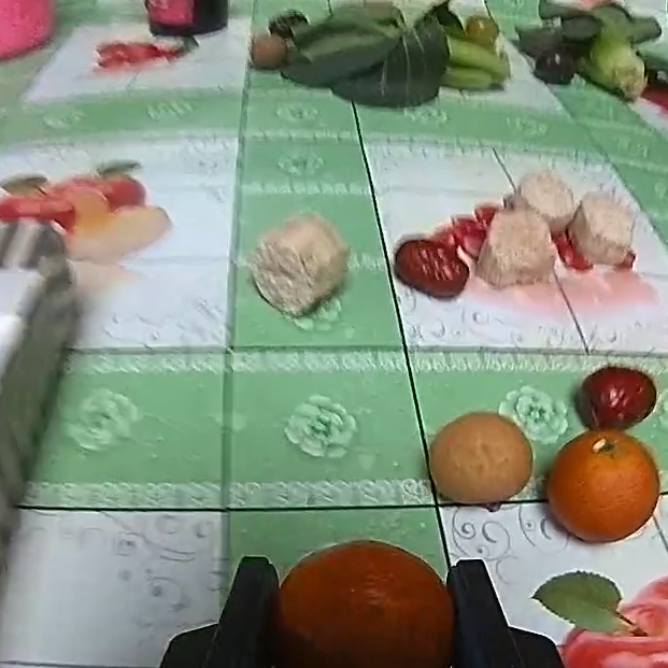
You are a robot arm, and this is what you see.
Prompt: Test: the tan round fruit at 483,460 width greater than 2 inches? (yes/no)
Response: No

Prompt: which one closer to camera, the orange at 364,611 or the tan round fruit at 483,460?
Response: The orange

